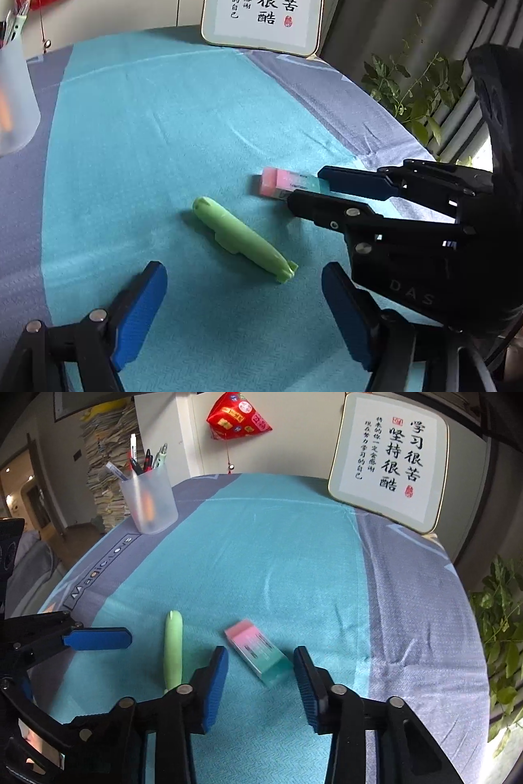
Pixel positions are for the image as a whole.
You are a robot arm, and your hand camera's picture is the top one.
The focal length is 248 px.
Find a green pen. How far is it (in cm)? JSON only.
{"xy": [243, 242], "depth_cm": 12.8}
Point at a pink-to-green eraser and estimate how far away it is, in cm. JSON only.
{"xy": [287, 186], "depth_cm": 15.9}
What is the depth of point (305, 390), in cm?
9.3
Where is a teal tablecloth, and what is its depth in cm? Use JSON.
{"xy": [166, 119], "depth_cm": 19.4}
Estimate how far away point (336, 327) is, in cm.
11.6
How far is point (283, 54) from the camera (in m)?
0.342
